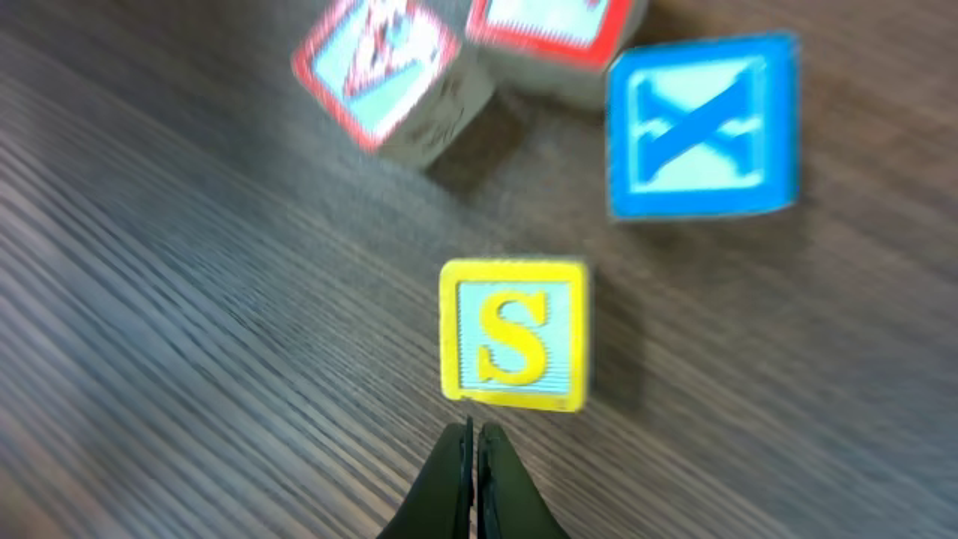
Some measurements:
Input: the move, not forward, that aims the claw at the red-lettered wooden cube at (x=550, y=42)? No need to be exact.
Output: 1cm right and 7cm up in the gripper frame.
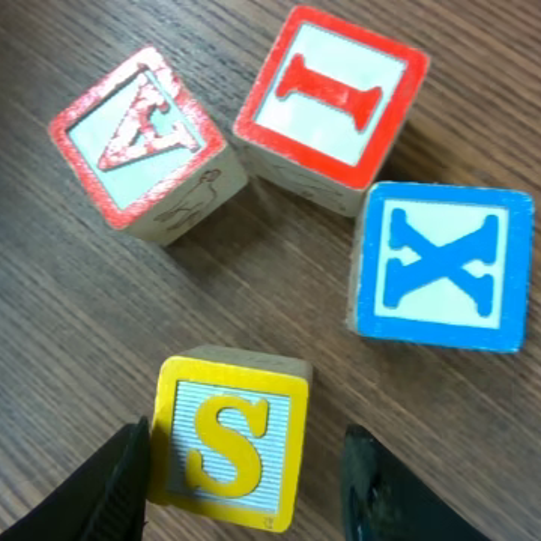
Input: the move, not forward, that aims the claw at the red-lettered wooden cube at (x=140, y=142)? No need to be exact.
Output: 2cm left and 5cm up in the gripper frame.
